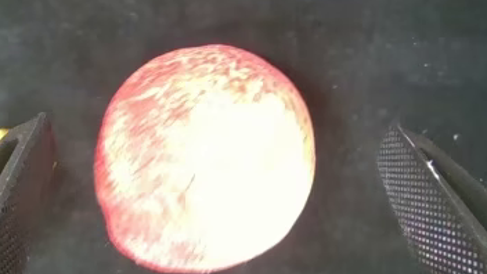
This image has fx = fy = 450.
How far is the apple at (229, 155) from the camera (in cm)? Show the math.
True size ≈ 6.2 cm
Edges: (95, 174), (313, 144)
Apparent size = √((313 - 95)² + (174 - 144)²) = 220 px
Depth = focal length · true size / apparent size = 450 · 6.2 / 220 = 12.7 cm
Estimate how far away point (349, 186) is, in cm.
17.5
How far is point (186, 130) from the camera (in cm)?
11.7
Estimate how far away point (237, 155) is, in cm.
11.8
